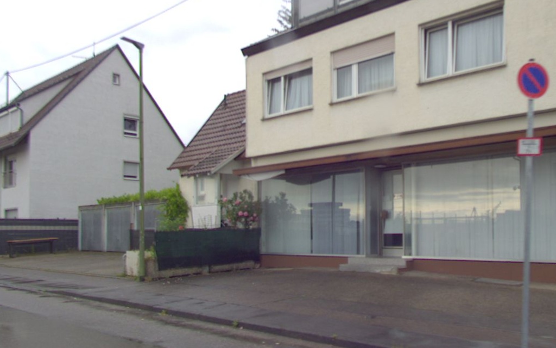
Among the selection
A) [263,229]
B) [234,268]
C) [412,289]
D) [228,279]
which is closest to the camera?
[412,289]

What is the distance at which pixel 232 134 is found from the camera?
2307cm

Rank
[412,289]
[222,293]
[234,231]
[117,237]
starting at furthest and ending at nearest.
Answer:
[117,237] → [234,231] → [222,293] → [412,289]

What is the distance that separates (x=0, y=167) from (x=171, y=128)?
1034 centimetres

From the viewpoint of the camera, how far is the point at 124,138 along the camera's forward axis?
116ft

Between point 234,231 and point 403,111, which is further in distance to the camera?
point 234,231

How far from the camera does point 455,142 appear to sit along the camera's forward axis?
430 inches

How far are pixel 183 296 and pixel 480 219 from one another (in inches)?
263

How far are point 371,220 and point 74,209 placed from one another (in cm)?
2341

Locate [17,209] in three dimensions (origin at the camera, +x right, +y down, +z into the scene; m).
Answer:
(-14.72, 2.01, 32.55)

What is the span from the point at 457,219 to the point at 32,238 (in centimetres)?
2381

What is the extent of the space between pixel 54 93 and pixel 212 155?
16.8m

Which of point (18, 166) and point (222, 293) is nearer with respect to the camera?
point (222, 293)

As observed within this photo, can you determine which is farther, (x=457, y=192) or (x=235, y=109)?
(x=235, y=109)

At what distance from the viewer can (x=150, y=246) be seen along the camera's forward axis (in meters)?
17.1

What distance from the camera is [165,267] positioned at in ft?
48.0

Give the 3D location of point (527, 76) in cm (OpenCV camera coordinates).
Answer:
(274, -104, 577)

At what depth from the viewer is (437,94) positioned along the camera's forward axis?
12192 millimetres

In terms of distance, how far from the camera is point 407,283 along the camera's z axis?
1115 cm

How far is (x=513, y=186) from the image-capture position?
11221mm

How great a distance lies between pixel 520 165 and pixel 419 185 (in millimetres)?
2581

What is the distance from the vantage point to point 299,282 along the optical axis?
40.4ft

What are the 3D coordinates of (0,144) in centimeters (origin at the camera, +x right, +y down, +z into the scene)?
(-1620, -163, 3405)
